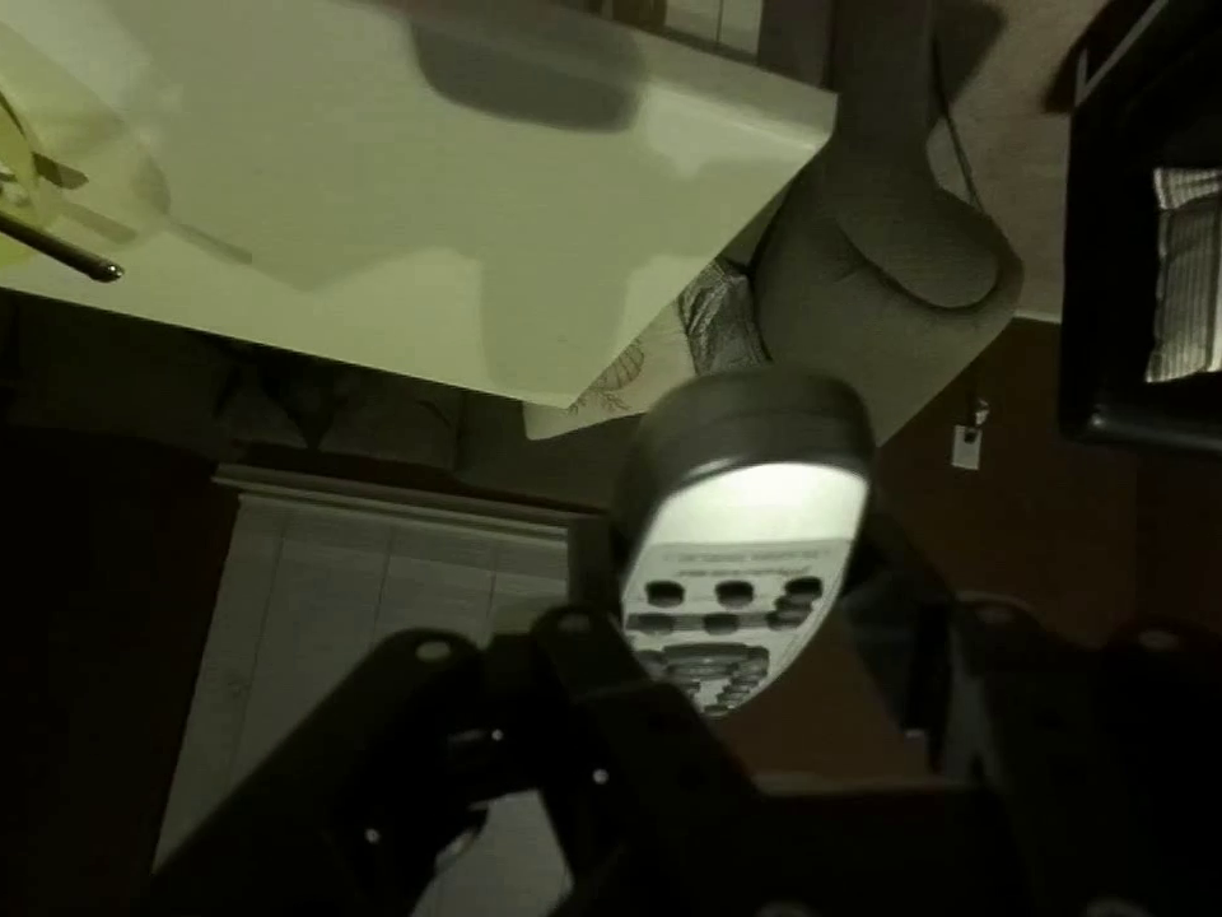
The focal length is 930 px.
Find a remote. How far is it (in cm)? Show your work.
Position in the image: (749, 541)
Opposite edges: (616, 495), (847, 572)
Apparent size = sqrt((847 - 616)**2 + (572 - 495)**2) = 243 px
Actual size ~ 3.9 cm
Depth = focal length * actual size / apparent size = 930 * 3.9 / 243 = 14.9 cm
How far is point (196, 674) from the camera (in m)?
2.21
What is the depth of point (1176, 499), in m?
2.45
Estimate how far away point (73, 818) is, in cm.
212.1
